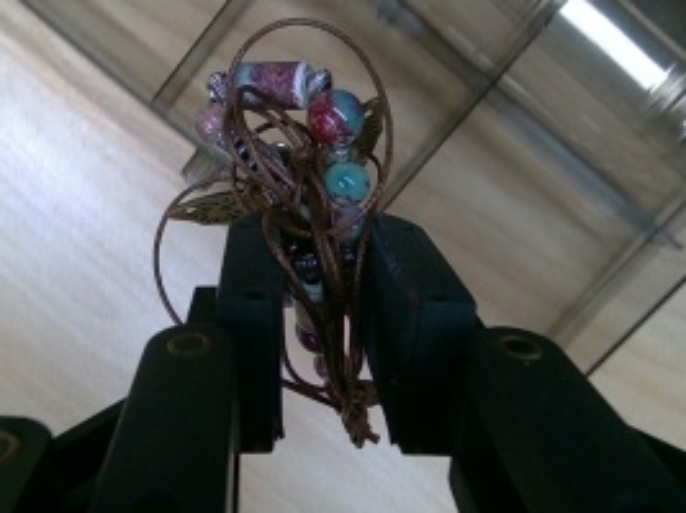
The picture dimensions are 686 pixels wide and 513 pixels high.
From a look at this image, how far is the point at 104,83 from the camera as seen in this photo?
16.9cm

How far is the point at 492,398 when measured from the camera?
68 mm

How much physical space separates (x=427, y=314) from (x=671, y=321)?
0.500 feet

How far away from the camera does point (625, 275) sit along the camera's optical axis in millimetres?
191

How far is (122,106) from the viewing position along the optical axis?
17.1cm

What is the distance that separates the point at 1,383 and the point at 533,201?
18.9 centimetres

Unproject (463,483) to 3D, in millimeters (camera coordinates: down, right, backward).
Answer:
(29, 15, -75)

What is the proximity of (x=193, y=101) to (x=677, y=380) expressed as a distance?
183 mm

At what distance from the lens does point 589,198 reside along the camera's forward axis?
0.19m

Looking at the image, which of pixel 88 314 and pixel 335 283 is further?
pixel 88 314

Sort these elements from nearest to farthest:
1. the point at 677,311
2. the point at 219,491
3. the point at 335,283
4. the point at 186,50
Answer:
the point at 219,491 → the point at 335,283 → the point at 186,50 → the point at 677,311

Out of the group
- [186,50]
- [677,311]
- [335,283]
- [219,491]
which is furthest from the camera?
[677,311]

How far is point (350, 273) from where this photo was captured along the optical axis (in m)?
0.10

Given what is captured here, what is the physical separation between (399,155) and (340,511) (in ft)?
0.41

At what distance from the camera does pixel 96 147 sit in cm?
17.2

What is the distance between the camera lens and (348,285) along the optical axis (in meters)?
0.10

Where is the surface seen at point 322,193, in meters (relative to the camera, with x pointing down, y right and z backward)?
(-0.010, -0.004, -0.090)

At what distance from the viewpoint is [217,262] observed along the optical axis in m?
0.18

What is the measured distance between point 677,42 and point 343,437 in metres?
0.16

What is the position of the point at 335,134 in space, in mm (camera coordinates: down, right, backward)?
(-20, -1, -89)

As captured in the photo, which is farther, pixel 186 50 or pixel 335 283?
pixel 186 50

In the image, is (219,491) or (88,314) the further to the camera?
(88,314)

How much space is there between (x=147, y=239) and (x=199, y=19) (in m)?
0.07
